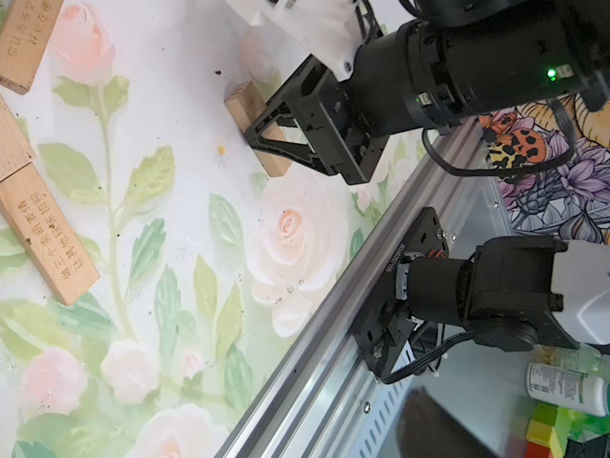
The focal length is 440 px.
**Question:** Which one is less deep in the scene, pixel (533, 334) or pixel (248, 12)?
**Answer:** pixel (248, 12)

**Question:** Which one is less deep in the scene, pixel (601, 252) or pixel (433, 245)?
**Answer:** pixel (601, 252)

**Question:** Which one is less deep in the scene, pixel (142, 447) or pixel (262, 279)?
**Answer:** pixel (142, 447)

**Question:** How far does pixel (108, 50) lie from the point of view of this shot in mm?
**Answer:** 256

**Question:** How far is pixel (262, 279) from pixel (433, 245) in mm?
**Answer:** 278

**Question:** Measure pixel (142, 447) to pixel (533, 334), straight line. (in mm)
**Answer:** 330

